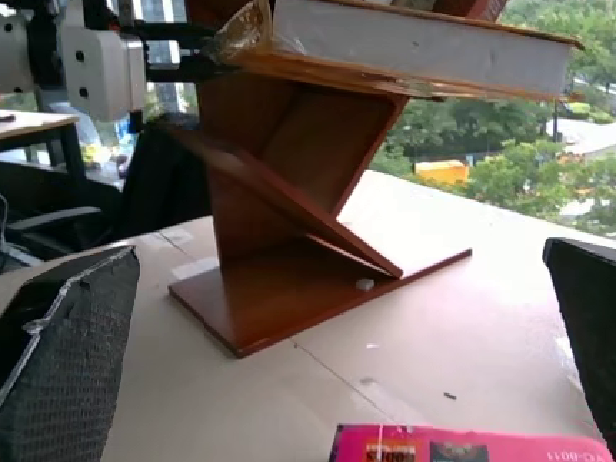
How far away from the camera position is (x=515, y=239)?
0.601m

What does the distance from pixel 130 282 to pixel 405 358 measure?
35.7 cm

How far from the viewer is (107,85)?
29.4cm

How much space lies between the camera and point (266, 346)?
45.7cm

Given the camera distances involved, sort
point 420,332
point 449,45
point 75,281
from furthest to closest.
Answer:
point 420,332 > point 449,45 > point 75,281

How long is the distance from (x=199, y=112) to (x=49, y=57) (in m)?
0.189

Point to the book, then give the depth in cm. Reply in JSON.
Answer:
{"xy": [410, 42], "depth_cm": 24.0}

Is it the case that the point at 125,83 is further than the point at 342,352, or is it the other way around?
the point at 342,352

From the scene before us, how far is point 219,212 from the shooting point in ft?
1.827

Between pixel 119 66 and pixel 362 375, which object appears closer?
pixel 119 66

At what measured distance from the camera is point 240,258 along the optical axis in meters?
0.594

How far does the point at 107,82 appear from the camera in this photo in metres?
0.293

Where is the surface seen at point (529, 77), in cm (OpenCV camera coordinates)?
(10.4, -7.2, 26.4)

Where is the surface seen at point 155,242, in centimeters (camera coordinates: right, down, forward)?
(-18.5, 1.3, 67.7)

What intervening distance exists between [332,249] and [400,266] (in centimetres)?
7.6

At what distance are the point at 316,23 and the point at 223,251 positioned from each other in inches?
15.06

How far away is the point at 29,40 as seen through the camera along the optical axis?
1.085 feet

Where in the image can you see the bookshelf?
(296, 242)

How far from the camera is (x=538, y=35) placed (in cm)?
25.8
